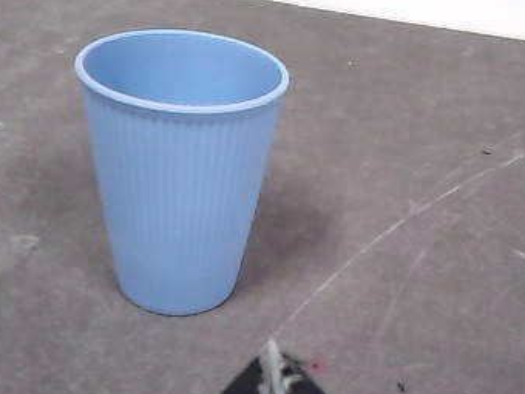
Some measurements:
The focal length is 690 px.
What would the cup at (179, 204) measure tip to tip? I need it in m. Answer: Maybe 0.124 m.
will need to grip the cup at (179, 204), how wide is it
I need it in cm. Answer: It's about 7.0 cm across.
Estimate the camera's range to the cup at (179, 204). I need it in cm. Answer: Looks like 27.3 cm.
